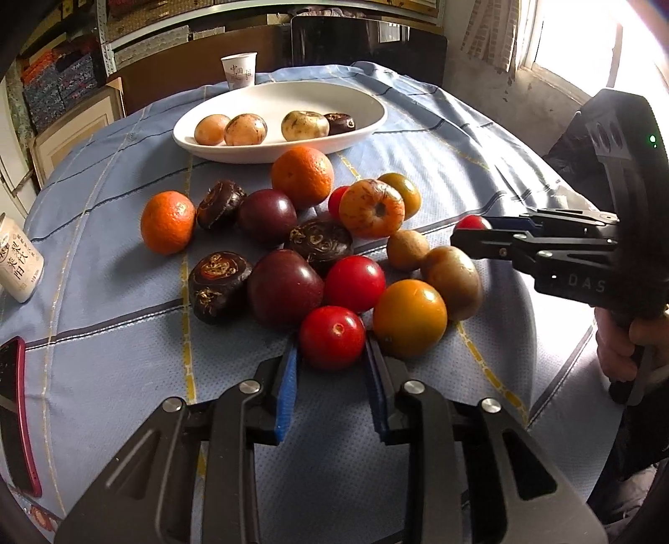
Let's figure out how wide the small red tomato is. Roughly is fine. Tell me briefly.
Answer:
About 29 millimetres across.
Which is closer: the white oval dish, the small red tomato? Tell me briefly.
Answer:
The small red tomato, by the look of it.
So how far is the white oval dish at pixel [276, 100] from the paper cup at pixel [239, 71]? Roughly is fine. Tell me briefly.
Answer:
It comes to 158 millimetres.
